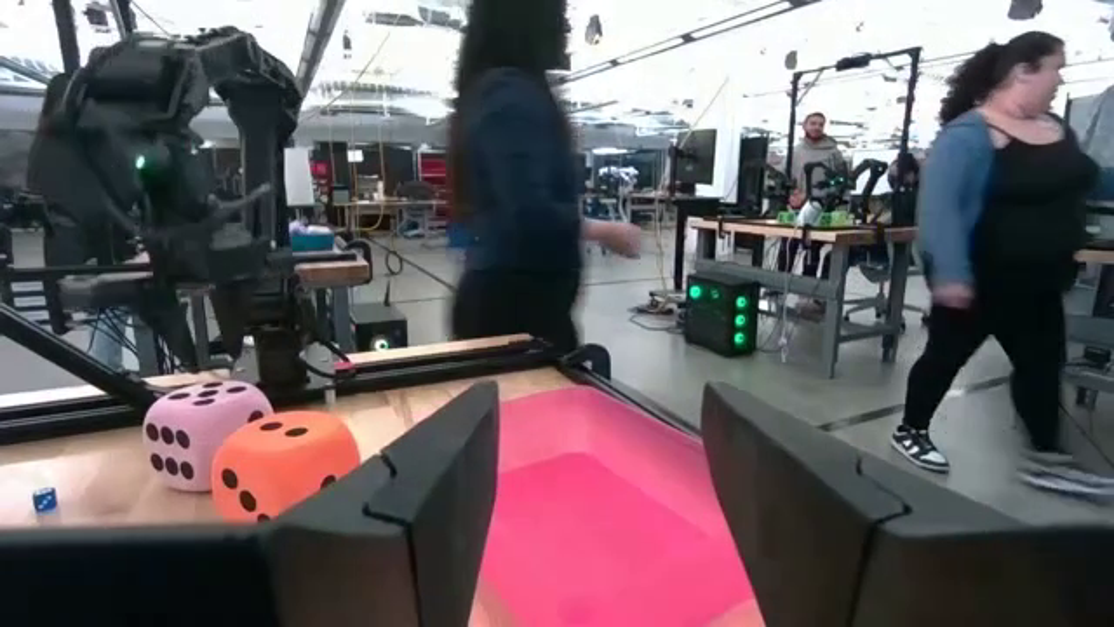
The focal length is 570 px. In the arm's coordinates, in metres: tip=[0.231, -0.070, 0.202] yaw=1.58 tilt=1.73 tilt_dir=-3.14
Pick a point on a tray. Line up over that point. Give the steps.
Tray: pixel (583, 507)
Spot straight below the gripper: below the picture
Gap right in the picture ≈ 0.012 m
Gap up in the picture ≈ 0.330 m
Picture right, in the arm's axes = (cos(yaw), sin(yaw)) = (cos(1.58), sin(1.58)) = (-0.009, 1.000)
Picture up, in the arm's axes = (-sin(yaw), cos(yaw)) = (-1.000, -0.009)
Move = gap right × picture right + gap up × picture up = 0.012 × (-0.009, 1.000) + 0.330 × (-1.000, -0.009) = (-0.330, 0.009) m
Target = tip + move = (0.231, -0.070) + (-0.330, 0.009) = (-0.099, -0.061) m
Distance to move = √((-0.330)² + 0.009²) = 0.330 m
Already lined up (within 0.02 m)? 0.330 ≥ 0.02, so no
